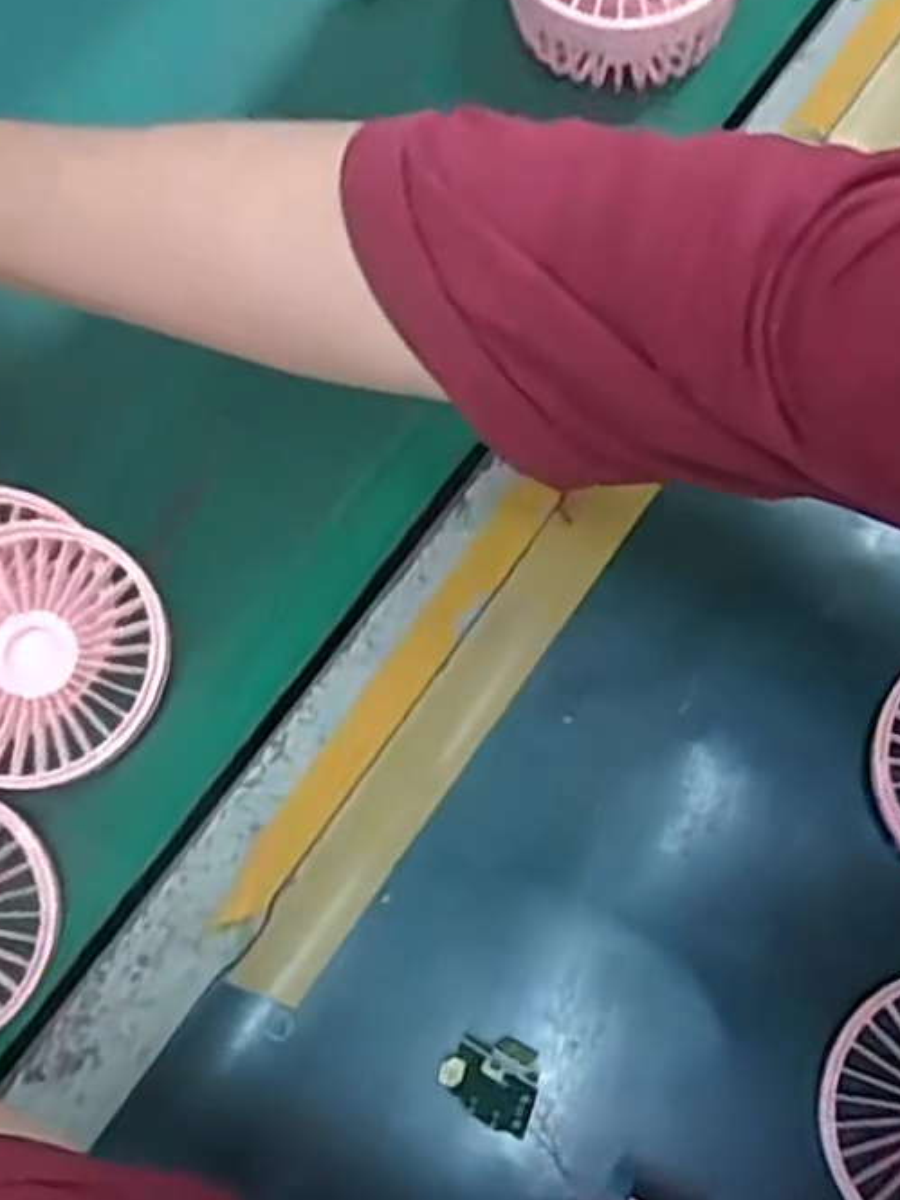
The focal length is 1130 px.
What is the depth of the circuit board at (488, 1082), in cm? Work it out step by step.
Endpoints: (508, 1037), (508, 1137)
Physical size ≈ 3.1 cm
Apparent size = 1137 − 1037 = 100 px
Distance = focal length × physical size / apparent size = 1130 × 3.1 / 100 = 35.0 cm
